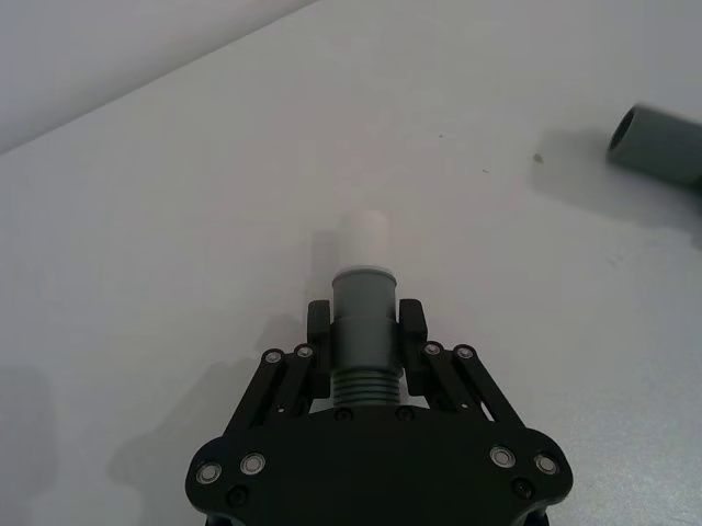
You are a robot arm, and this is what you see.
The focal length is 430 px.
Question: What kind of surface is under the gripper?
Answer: It is a plain, pale surface with a few small dark specks on it.

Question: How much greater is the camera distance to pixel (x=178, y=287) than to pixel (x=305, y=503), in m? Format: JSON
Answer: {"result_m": 0.104}

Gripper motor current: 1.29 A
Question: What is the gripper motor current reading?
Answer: The gripper motor current is 1.29 A.

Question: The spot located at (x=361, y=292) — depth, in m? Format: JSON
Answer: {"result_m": 0.163}

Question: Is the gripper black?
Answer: Yes, it is.

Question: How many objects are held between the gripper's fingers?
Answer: Just one

